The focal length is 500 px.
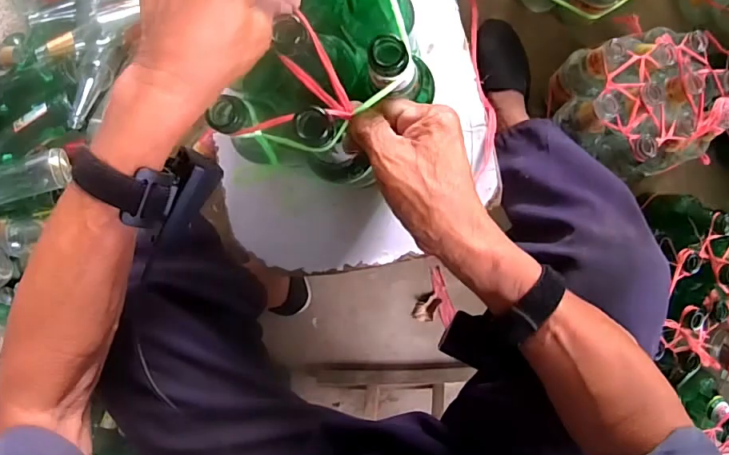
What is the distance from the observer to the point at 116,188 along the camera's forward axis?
0.254 metres

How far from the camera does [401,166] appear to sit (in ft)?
0.982

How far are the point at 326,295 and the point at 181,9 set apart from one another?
62.1cm

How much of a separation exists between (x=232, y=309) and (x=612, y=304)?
1.166 ft

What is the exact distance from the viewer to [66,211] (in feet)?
0.813

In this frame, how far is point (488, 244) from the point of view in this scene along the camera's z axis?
294 millimetres

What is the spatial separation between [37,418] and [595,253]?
1.291ft

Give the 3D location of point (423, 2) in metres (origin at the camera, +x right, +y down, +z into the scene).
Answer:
(0.079, -0.263, 0.544)

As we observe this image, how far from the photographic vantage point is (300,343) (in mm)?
836

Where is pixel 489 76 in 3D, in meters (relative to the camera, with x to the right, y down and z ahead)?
(0.190, -0.216, 0.687)

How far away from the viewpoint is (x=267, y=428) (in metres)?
0.403

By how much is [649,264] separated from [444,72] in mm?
332

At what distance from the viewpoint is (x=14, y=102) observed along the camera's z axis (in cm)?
68.4

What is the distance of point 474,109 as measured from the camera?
55.2 centimetres

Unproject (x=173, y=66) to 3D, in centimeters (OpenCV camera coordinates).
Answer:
(-10.5, -9.0, 25.0)

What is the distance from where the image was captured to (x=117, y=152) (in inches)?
9.93

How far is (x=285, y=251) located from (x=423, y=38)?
299 mm
